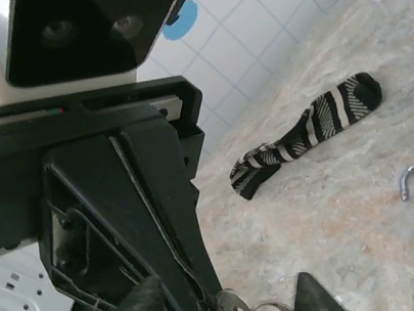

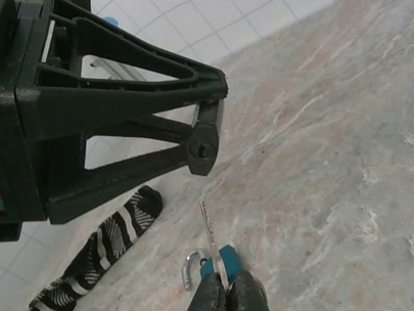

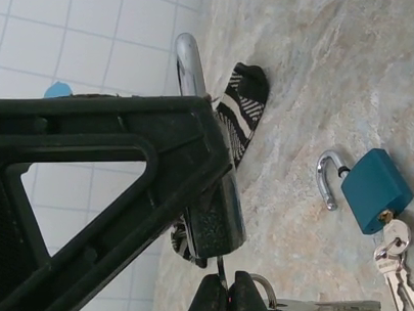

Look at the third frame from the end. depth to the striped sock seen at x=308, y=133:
21 inches
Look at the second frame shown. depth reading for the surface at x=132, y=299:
17 inches
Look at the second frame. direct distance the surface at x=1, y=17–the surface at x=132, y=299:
14 inches
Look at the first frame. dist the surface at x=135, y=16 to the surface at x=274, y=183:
19 inches
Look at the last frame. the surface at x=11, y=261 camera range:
4 inches
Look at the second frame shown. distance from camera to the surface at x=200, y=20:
28 inches
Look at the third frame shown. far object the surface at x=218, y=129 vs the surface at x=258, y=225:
the surface at x=258, y=225
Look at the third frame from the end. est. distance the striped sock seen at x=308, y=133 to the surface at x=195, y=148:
16 inches
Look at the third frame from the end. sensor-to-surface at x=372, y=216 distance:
16 inches
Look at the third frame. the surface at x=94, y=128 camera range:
3 inches
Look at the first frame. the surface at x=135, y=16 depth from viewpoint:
4 inches
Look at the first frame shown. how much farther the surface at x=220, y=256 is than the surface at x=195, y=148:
15 inches
